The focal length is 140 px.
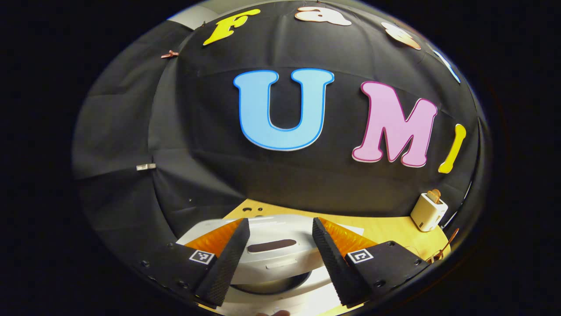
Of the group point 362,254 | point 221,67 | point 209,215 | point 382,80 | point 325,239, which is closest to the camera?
point 362,254

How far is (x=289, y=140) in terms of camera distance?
45.3 cm

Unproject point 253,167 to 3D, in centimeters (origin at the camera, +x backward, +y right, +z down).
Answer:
(-55.8, -10.5, 3.1)

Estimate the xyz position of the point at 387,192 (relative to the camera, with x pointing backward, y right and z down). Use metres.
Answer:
(-0.438, 0.439, 0.143)

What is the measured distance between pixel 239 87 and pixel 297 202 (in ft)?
1.908

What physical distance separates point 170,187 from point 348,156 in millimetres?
827

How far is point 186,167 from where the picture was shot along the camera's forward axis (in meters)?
0.601

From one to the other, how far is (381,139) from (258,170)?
18.75 inches

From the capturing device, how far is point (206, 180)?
65.3 cm

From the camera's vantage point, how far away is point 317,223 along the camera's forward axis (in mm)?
136

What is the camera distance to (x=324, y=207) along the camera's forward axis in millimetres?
578

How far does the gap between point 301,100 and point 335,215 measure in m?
0.593

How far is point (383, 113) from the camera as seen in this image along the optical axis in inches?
13.00

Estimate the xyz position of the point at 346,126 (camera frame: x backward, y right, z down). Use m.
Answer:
(-0.394, 0.211, -0.123)

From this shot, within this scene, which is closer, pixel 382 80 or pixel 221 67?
pixel 382 80

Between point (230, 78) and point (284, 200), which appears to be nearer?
point (230, 78)

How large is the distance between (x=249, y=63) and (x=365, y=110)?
434mm

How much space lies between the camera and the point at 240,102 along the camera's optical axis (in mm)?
439

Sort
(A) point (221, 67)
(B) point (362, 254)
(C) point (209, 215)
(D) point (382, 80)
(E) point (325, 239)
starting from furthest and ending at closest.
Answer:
(C) point (209, 215), (A) point (221, 67), (D) point (382, 80), (E) point (325, 239), (B) point (362, 254)

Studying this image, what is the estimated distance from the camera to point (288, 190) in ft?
1.897

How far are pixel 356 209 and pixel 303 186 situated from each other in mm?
288

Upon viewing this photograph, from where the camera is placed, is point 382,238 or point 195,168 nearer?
point 382,238

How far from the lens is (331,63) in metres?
0.320
